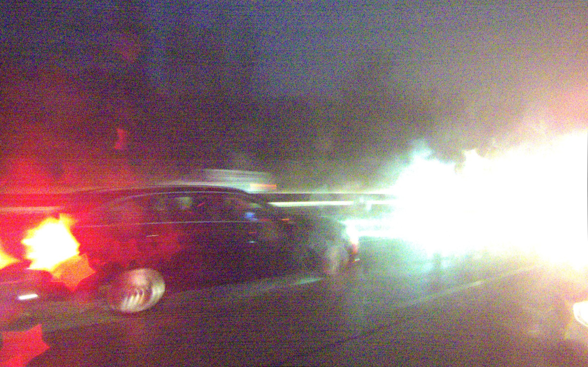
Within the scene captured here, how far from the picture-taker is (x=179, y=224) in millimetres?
3480

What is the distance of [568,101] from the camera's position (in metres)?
20.1

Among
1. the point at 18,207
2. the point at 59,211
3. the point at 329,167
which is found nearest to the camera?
the point at 18,207

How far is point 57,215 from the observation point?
10.6ft

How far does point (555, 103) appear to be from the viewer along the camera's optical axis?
20.3 m

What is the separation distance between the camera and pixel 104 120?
80.0ft

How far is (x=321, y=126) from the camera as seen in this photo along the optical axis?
33709mm

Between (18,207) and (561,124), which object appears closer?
(18,207)

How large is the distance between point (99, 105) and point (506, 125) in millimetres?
32246

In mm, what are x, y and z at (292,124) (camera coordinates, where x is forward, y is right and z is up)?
(29825, -412, 5792)

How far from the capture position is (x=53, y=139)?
2110 cm

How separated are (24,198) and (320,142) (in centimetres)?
3000

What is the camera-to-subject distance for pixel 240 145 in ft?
90.7

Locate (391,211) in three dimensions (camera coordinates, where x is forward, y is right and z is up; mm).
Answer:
(13202, 4184, -1078)

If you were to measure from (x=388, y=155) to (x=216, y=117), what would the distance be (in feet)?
73.3

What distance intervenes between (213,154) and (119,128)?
7.90m

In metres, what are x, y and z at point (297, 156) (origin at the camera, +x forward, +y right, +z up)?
(32.92, 0.12, 3.07)

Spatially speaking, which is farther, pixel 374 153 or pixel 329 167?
pixel 374 153

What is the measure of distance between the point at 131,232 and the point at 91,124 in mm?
28448

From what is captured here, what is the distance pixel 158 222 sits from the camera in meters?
3.52

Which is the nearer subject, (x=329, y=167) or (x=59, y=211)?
(x=59, y=211)

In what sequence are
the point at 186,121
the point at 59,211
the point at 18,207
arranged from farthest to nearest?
1. the point at 186,121
2. the point at 59,211
3. the point at 18,207

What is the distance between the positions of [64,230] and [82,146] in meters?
27.2
